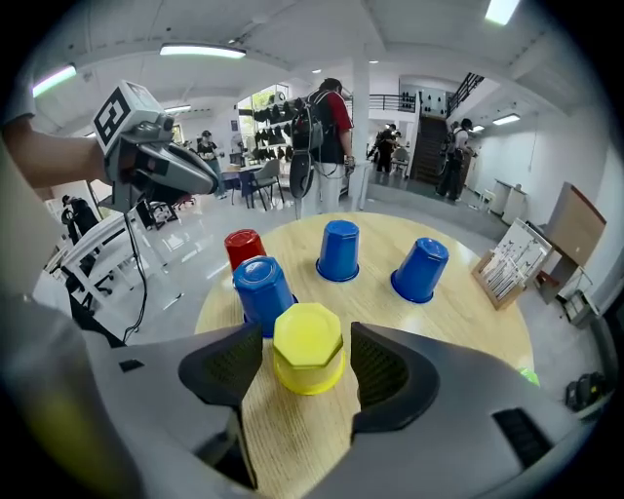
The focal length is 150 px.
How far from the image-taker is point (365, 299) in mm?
198

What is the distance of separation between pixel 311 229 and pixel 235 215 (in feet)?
7.657

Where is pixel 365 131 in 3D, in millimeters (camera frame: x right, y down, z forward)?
(933, -2051, 2011)

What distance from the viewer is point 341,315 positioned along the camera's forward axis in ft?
0.594

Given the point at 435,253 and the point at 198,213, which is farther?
the point at 198,213

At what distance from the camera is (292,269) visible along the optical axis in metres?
0.253

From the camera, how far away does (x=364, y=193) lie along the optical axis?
2155 mm

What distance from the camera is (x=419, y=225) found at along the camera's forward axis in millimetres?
377

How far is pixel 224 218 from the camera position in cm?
220.6

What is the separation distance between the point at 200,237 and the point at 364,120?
317.0 cm

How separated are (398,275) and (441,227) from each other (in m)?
2.573

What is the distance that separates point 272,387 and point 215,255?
5.509 feet

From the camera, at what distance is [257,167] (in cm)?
213.3

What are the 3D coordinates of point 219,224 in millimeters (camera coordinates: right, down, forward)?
(-1386, -419, 2051)

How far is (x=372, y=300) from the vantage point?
0.645 ft

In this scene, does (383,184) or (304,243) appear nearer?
(304,243)

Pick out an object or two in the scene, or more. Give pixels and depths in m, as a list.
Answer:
- near-edge yellow cup [308, 336]: 0.089 m

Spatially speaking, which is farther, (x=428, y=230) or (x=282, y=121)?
(x=282, y=121)
